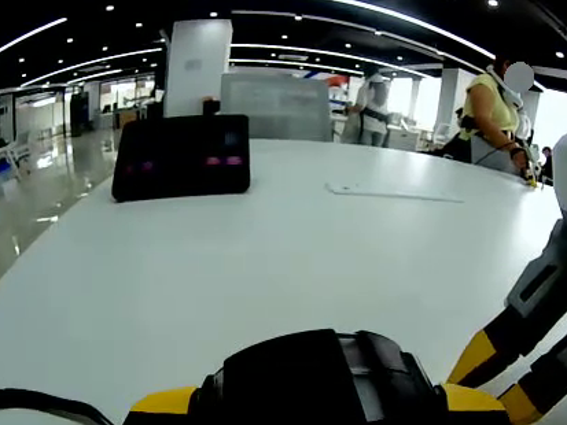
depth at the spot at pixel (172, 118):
18.5 in
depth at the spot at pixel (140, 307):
8.4 in
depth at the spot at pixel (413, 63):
218.2 in
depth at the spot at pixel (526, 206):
24.8 in
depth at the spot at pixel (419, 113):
222.5 in
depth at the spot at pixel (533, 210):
23.5 in
